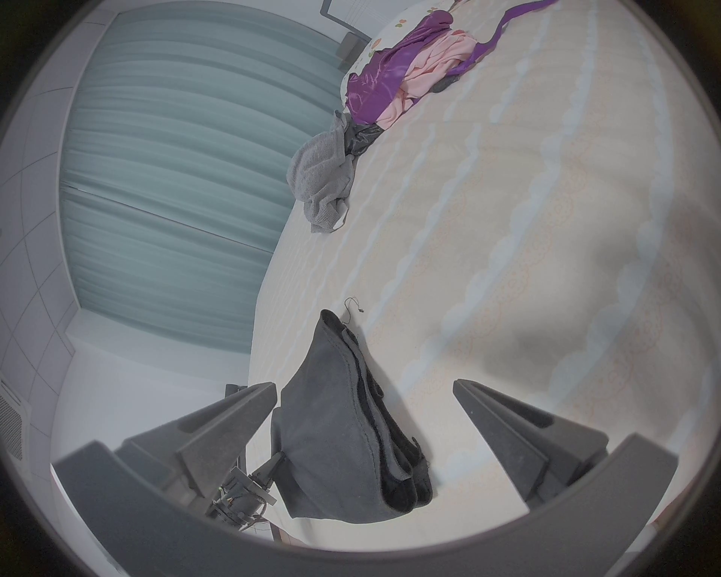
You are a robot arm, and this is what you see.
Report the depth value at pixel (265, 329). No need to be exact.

Maybe 771 millimetres.

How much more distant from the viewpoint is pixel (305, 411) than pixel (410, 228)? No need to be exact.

Depth difference is 30 millimetres.

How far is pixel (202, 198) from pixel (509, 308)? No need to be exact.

Somewhere around 1786 millimetres.

